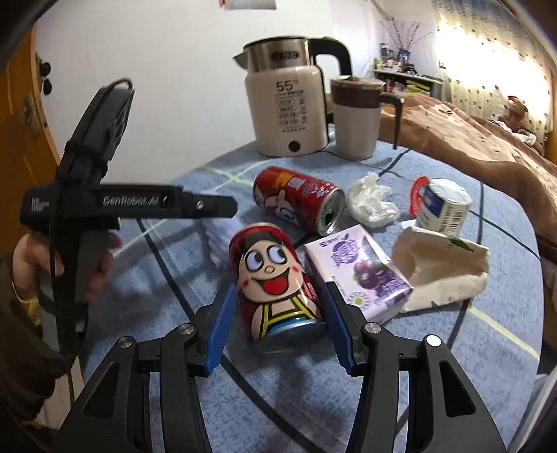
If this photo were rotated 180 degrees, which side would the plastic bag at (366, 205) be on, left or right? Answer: left
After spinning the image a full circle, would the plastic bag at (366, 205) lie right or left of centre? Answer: right
